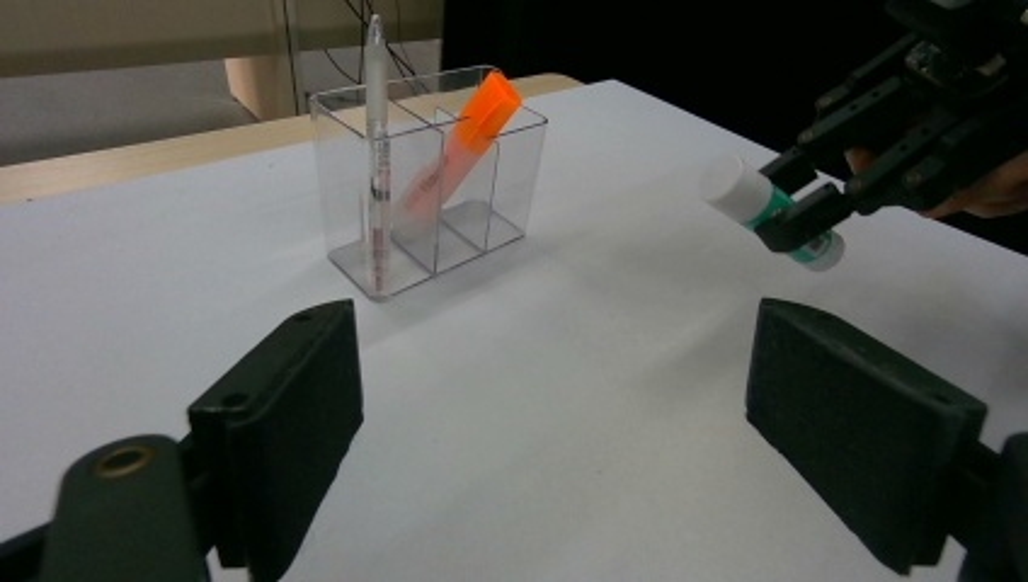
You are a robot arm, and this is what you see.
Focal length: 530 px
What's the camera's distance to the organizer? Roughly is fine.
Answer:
13 inches
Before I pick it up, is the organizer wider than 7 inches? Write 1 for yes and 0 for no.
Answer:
0
